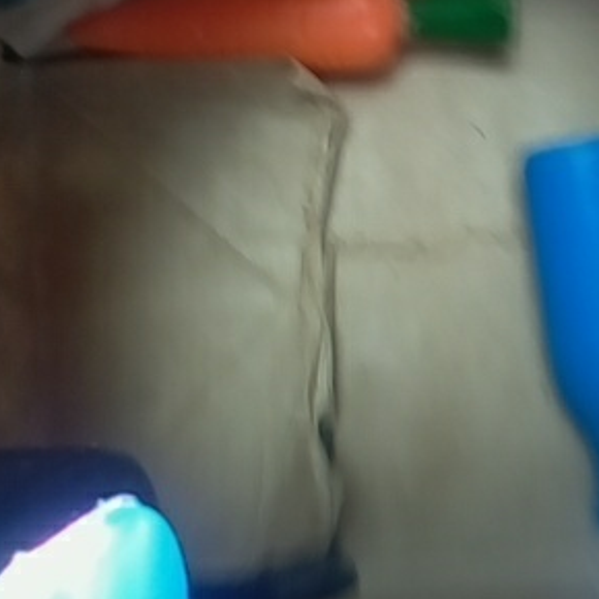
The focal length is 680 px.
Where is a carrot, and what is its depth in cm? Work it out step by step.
Pixel: (325, 7)
Endpoints: (96, 12), (511, 12)
Span in pixels = 511 − 96 = 415 px
Actual span ≈ 11.3 cm
Distance = focal length × actual span ÷ span in pixels = 680 × 11.3 ÷ 415 = 18.5 cm
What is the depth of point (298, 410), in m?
0.192
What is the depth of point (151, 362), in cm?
19.3
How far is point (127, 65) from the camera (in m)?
0.191
